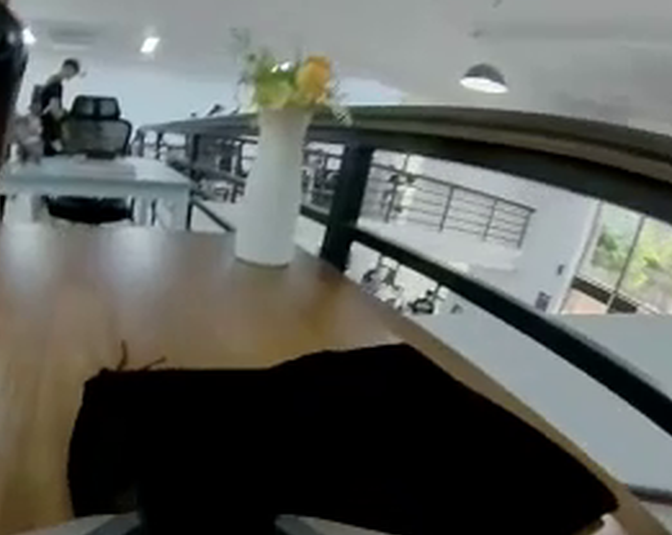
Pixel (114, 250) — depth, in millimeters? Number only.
528
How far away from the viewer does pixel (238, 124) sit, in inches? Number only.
53.9
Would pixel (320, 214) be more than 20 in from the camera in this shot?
yes
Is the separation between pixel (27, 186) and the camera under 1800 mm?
yes
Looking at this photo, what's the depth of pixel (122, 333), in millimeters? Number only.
311
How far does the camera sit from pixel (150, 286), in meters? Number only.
0.428
